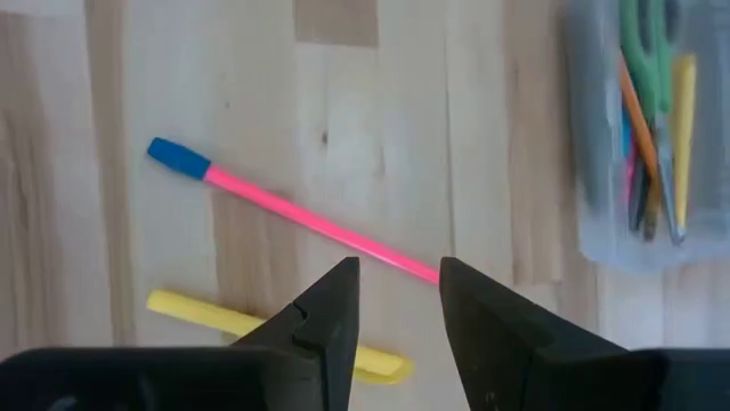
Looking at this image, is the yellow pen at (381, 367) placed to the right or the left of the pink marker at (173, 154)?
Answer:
Right.
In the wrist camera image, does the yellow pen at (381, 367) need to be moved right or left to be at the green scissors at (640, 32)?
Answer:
Right.
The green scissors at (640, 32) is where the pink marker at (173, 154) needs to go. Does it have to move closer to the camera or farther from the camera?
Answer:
Farther.
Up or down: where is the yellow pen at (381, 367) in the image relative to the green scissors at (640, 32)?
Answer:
Down.
